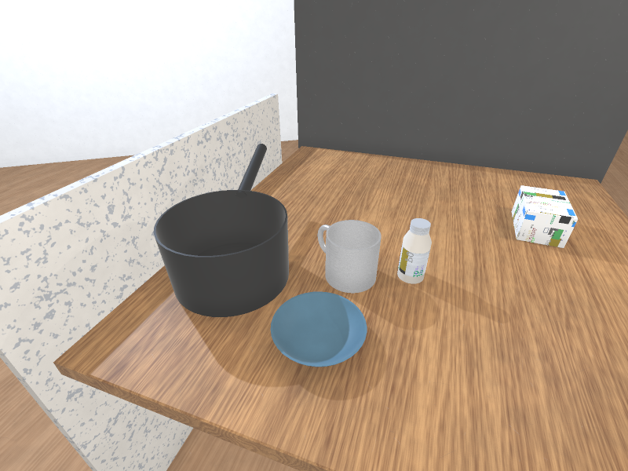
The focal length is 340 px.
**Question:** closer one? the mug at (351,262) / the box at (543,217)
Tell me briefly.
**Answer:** It looks like the mug is nearer.

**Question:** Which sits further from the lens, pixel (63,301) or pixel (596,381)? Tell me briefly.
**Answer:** Pixel (63,301) sits farther back.

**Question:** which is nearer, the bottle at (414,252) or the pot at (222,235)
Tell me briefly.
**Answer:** Looks like the bottle.

